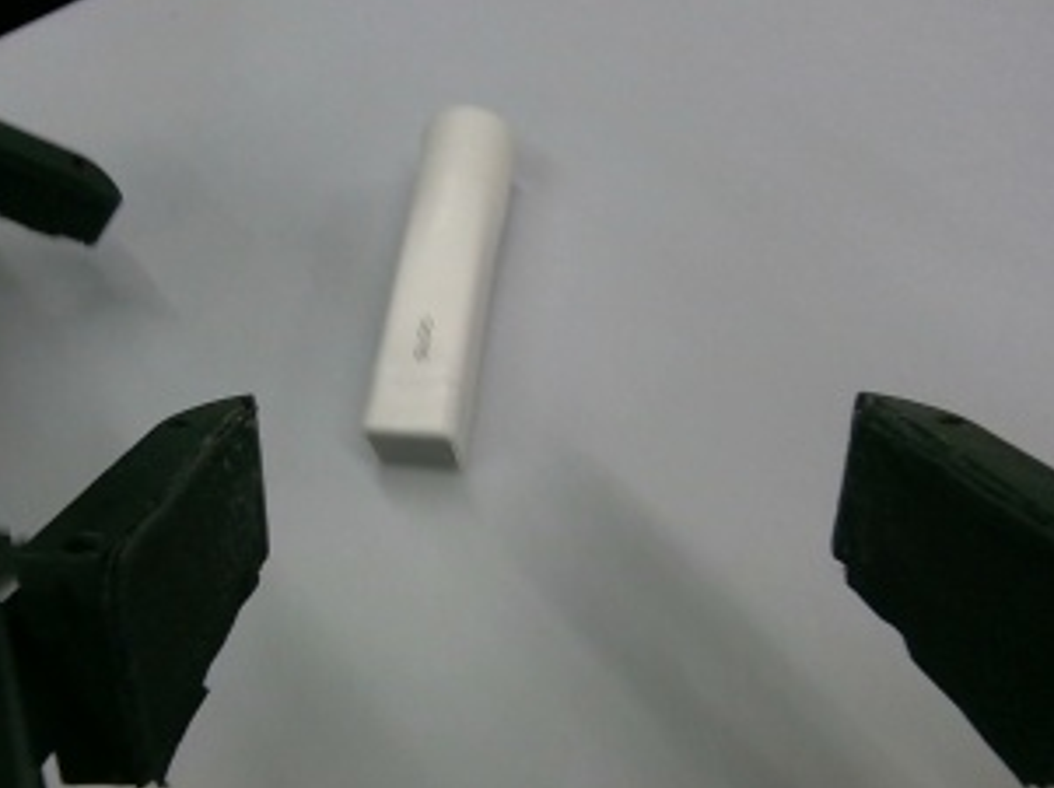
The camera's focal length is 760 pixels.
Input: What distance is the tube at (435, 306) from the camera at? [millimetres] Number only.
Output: 165
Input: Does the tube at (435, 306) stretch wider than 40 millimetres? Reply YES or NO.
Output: NO
